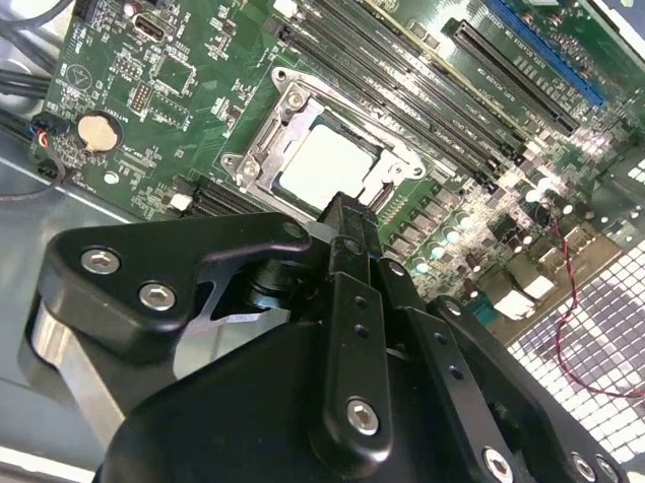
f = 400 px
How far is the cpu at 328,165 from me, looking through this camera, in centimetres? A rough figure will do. 23
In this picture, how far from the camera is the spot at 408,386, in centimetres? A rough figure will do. 9
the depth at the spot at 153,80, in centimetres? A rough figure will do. 21
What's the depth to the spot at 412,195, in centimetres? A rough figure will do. 25
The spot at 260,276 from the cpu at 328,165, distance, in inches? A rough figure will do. 5
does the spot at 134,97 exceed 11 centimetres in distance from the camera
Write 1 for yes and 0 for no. 1
